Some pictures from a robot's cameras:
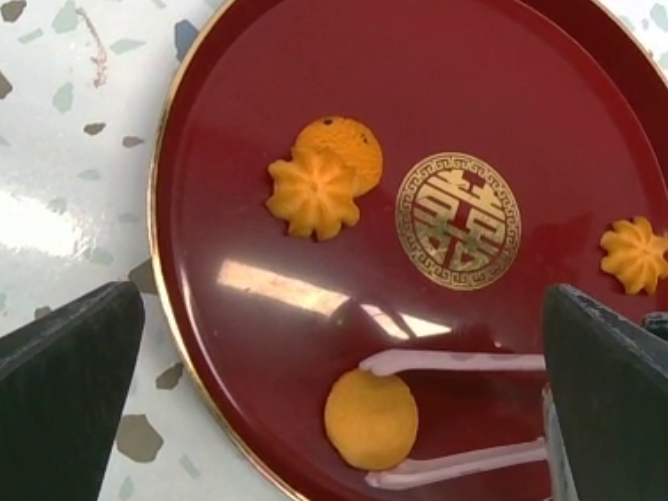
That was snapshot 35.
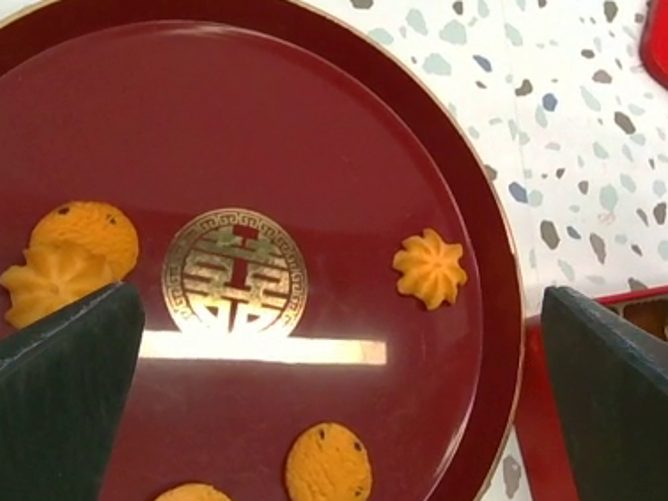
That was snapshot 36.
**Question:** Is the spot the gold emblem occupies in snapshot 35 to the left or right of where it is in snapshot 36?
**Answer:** right

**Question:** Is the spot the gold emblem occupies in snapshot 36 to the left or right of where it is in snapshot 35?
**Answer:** left

